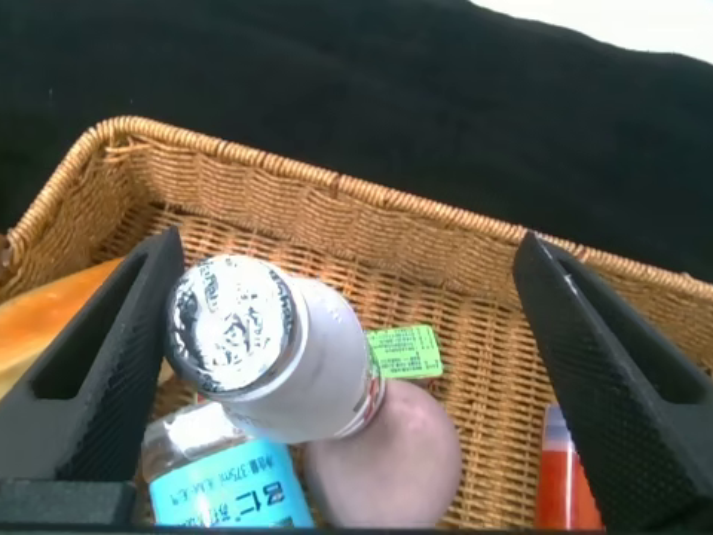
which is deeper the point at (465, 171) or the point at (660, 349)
Probably the point at (465, 171).
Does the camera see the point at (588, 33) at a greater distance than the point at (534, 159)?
yes
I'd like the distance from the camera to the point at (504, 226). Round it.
It's 0.26 m away.
